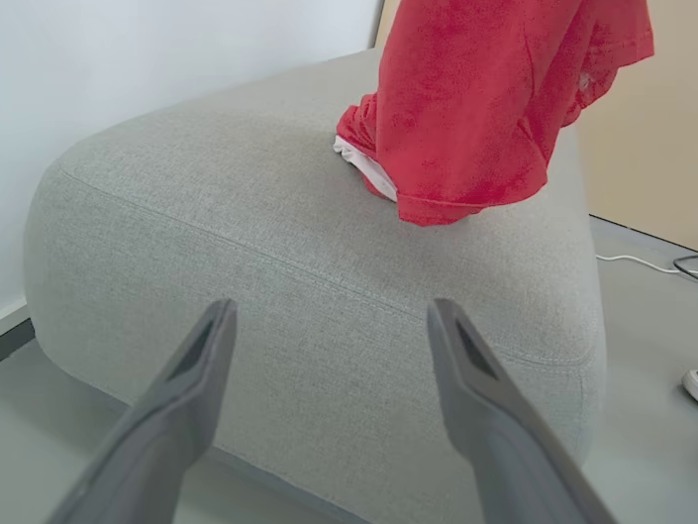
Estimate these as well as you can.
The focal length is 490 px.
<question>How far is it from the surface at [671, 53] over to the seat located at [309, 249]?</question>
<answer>1.548 meters.</answer>
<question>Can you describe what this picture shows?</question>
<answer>A red piece of fabric, possibly a garment, hangs down onto a rounded grey upholstered seat, with two grey gripper fingers in the foreground.</answer>
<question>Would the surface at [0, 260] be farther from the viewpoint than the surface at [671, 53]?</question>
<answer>Nope.</answer>
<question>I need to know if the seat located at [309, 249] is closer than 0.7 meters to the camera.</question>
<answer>Yep.</answer>
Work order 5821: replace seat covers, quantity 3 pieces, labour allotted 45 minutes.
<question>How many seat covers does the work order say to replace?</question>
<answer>The work order says to replace 3 pieces.</answer>
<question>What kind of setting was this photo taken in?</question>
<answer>It is an indoor space with a smooth grey floor and a pale wall.</answer>
